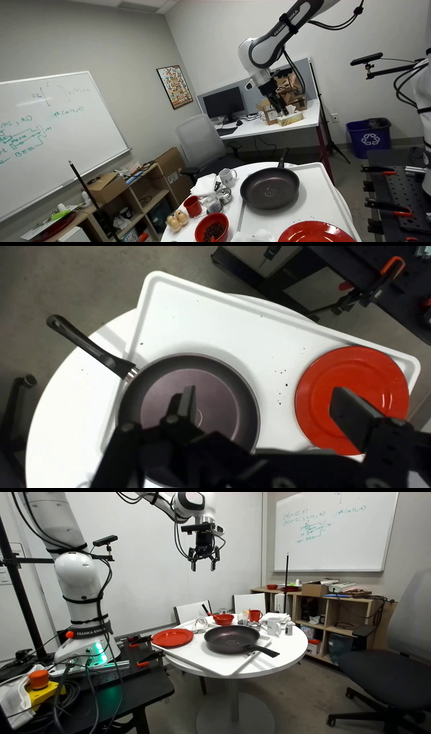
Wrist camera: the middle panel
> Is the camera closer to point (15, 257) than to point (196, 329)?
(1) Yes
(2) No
2
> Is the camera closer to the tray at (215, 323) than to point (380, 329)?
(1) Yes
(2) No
1
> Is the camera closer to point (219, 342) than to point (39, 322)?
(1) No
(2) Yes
2
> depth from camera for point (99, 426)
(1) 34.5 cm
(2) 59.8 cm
2
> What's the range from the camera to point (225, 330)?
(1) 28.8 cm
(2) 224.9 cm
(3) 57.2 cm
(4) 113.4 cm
3
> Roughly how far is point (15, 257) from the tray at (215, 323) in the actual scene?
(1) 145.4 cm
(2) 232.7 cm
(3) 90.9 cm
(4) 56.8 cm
1
